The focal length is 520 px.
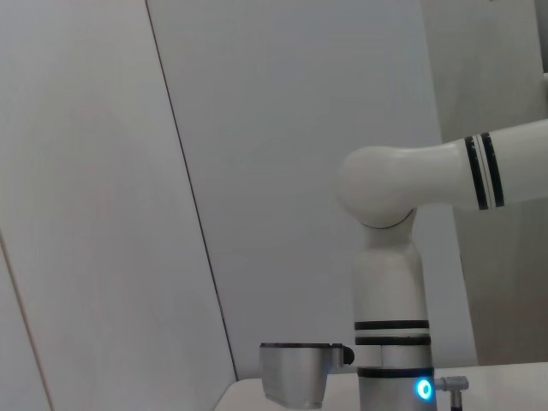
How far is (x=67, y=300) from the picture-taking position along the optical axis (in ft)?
1.788

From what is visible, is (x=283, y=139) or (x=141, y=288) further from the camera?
(x=283, y=139)

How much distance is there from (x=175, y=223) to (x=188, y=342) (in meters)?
0.176

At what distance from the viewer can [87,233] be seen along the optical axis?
0.591 m

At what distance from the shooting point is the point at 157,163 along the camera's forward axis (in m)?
0.762

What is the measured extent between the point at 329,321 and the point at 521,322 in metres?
1.270

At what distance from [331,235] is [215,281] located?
0.214m

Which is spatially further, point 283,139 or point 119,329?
point 283,139

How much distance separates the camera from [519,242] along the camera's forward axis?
1769 mm

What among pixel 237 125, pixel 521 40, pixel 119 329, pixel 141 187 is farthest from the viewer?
pixel 521 40

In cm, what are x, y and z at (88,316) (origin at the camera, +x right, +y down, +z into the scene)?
(-19.6, 11.8, 57.3)

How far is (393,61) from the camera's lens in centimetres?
74.5

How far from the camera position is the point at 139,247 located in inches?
27.04

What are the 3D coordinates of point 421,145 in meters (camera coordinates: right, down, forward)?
(0.222, -0.091, 0.761)

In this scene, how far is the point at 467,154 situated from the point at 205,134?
46.8 cm

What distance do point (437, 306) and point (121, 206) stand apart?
1.594 ft

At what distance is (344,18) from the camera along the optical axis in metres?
0.745

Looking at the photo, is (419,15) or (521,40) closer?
(419,15)

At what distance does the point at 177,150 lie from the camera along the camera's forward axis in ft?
2.713

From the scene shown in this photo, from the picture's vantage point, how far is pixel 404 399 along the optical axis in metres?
0.487

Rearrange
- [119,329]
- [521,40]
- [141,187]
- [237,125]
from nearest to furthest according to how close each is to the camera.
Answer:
1. [119,329]
2. [141,187]
3. [237,125]
4. [521,40]

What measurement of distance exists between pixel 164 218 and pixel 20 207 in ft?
0.886

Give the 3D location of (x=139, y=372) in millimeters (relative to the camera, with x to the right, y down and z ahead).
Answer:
(-158, 201, 643)
